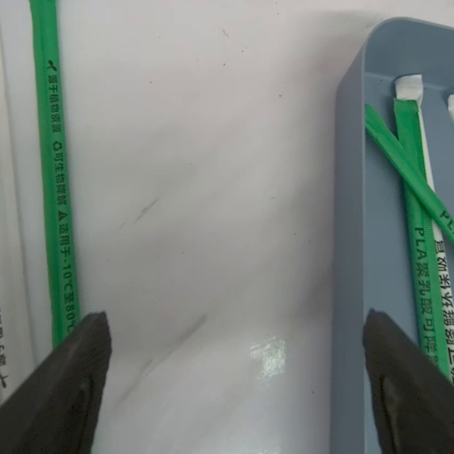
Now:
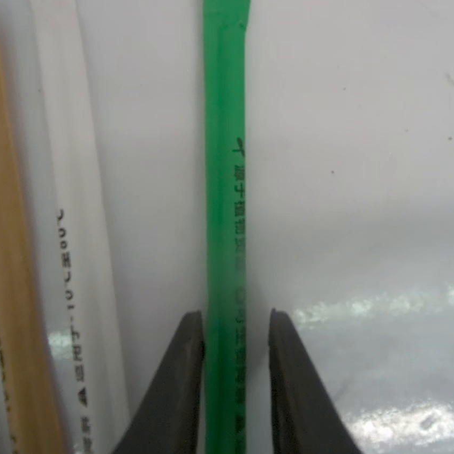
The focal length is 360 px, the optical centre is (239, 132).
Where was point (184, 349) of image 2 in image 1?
on the gripper
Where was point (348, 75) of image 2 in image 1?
[160, 29]
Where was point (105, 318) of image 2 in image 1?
[2, 160]
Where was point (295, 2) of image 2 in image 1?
out of view
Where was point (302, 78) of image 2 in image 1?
[132, 30]
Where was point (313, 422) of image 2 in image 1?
on the gripper
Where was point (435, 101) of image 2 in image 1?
[214, 43]
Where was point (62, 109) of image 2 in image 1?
out of view
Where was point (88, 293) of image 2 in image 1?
out of view
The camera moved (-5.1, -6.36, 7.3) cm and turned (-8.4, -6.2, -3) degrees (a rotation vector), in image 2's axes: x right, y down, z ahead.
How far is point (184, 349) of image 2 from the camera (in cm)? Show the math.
Same point in image 1: it moves with the camera, so can't triangulate
Depth ≈ 7.9 cm
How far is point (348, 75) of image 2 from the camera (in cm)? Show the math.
Same point in image 1: (160, 29)
Lens distortion: small, but non-square pixels can throw off triangulation
Depth ≈ 11.0 cm
